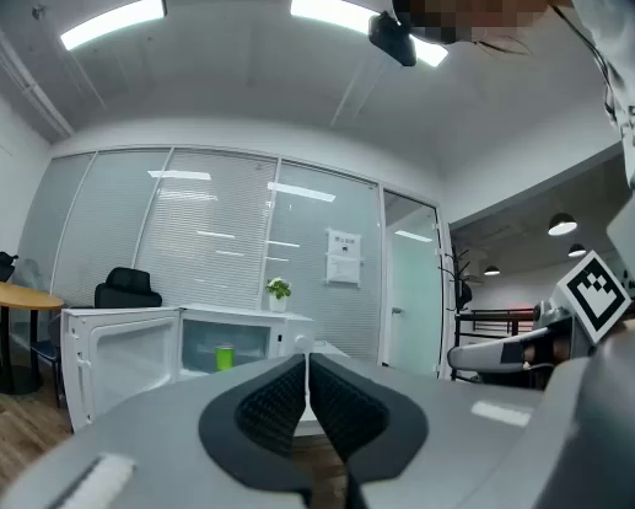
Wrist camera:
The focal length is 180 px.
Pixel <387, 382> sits 0.07 m from the camera.
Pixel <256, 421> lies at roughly 0.06 m from the camera.
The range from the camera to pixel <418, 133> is 2.20 m.
